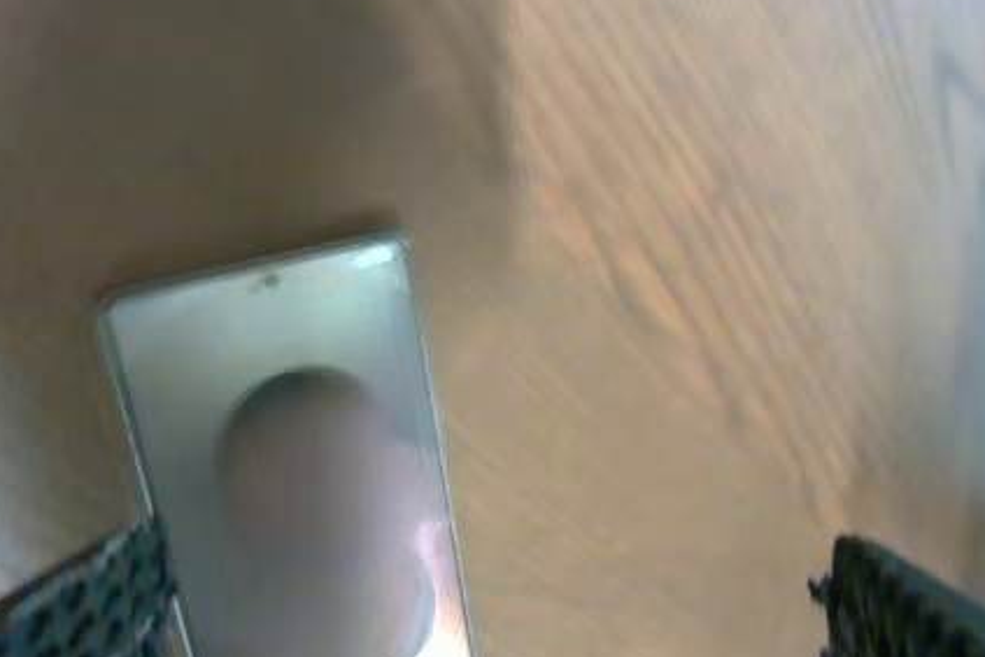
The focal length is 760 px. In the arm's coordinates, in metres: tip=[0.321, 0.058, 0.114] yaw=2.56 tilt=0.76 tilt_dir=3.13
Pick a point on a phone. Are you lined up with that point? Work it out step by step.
Phone: at (266, 362)
Spot straight below the gripper: (222, 419)
Gap right in the picture ≈ 0.010 m
Gap up in the picture ≈ 0.014 m
Picture right, in the arm's axes = (cos(yaw), sin(yaw)) = (cos(2.56), sin(2.56)) = (-0.836, 0.549)
Picture up, in the arm's axes = (-sin(yaw), cos(yaw)) = (-0.549, -0.836)
Move = gap right · picture right + gap up · picture up = 0.010 · (-0.836, 0.549) + 0.014 · (-0.549, -0.836) = (-0.016, -0.006) m
Goal = tip + move = (0.321, 0.058) + (-0.016, -0.006) = (0.305, 0.052) m
Length of the move = √((-0.016)² + (-0.006)²) = 0.017 m
Lined up (within 0.02 m)? 0.017 < 0.02, so yes
